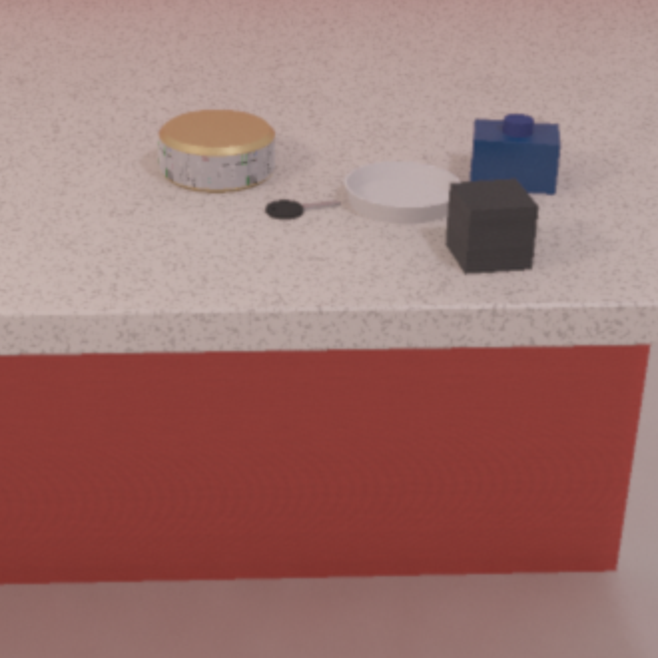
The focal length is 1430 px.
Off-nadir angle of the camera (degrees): 61°
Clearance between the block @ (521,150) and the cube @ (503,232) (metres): 0.08 m
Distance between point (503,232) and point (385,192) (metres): 0.14 m
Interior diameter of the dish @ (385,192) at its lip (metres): 0.08 m
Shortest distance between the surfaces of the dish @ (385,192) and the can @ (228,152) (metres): 0.06 m
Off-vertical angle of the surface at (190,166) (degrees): 0°
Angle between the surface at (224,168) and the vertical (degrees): 0°
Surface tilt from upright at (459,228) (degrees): 0°
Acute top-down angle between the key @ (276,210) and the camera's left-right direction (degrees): 37°
